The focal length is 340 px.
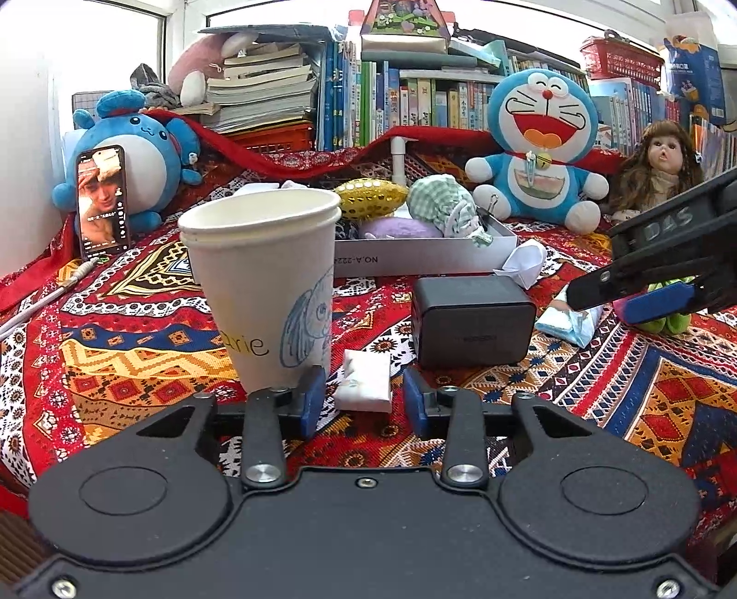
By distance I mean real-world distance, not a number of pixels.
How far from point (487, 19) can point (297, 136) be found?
22.58 inches

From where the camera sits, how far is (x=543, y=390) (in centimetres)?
16.3

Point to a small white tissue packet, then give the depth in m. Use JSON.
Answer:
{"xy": [363, 387], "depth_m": 0.147}

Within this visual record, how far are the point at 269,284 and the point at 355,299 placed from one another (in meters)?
0.13

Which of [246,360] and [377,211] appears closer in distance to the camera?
[246,360]

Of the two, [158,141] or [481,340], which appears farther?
[158,141]

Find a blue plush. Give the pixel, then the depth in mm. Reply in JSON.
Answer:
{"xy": [134, 156], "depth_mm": 398}

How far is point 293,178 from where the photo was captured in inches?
20.86

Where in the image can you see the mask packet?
(571, 317)

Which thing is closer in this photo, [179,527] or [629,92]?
[179,527]

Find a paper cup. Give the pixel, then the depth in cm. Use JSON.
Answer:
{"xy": [262, 286], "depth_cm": 13.3}

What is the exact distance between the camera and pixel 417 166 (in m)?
0.58

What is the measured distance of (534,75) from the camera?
14.76 inches

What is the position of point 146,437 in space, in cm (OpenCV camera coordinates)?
(-5.6, 3.8, 6.9)

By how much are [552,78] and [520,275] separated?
33.8cm

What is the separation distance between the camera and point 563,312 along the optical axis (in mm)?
213

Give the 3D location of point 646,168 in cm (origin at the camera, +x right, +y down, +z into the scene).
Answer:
(45.1, -19.6, 38.9)

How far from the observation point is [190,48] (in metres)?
0.46

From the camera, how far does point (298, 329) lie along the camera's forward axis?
15.0 cm

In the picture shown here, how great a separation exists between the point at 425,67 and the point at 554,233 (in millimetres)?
379

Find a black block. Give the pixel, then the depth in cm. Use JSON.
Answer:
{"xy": [469, 322], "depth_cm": 17.4}

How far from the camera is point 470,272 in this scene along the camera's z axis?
0.30 metres
